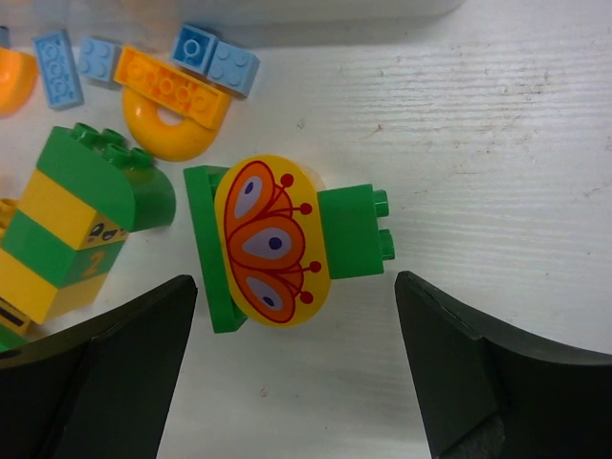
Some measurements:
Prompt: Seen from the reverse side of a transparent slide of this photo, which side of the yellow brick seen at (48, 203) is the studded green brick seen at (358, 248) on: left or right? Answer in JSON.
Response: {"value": "left"}

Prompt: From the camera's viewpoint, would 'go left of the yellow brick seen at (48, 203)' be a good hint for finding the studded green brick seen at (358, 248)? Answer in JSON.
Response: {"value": "no"}

